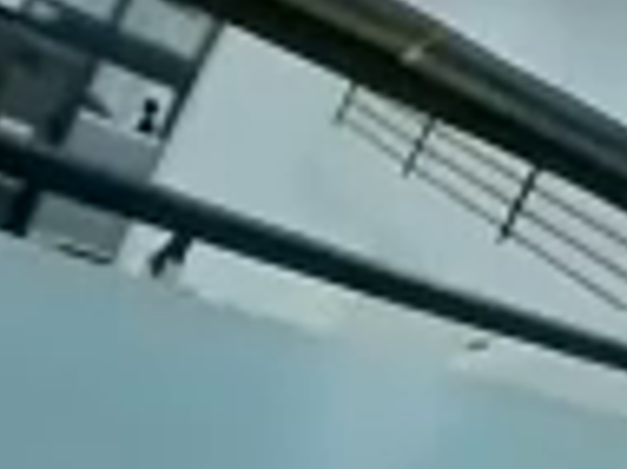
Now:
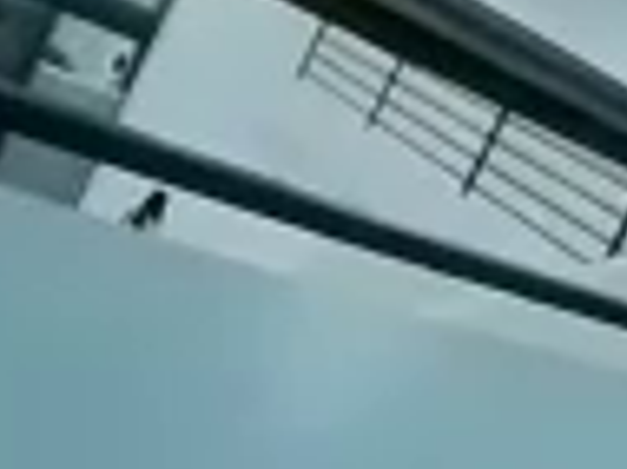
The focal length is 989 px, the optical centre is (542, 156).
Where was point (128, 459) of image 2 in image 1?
out of view
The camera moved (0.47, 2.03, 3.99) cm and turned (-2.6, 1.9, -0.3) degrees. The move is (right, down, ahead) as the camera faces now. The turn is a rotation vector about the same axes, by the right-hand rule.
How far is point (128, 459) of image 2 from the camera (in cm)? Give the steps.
Same point in image 1: out of view, so can't triangulate
Depth ~ 39.3 cm
